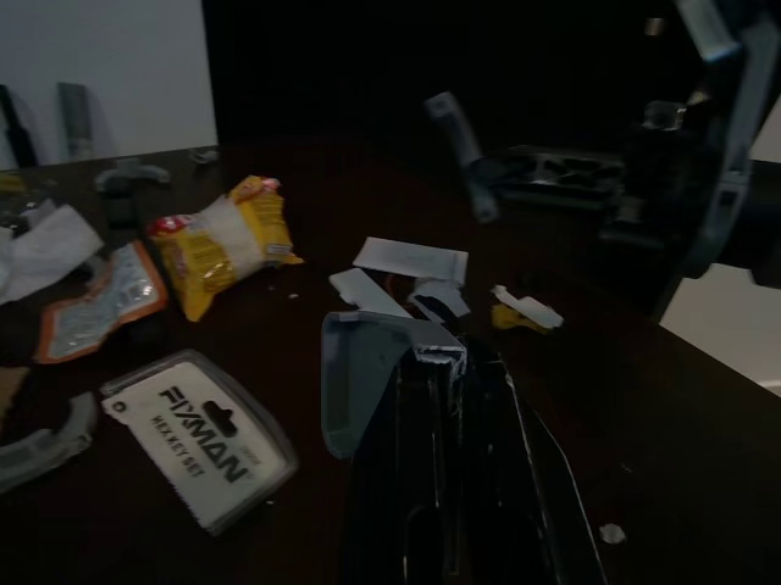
What does the white FIXMAN label box measure across? Use a full sentence. -> A grasp on the white FIXMAN label box requires a jaw opening of about 57 millimetres.
Checking: how far is the white FIXMAN label box from my camera right now? Use a full sentence. -> The picture puts the white FIXMAN label box at a depth of 249 millimetres.
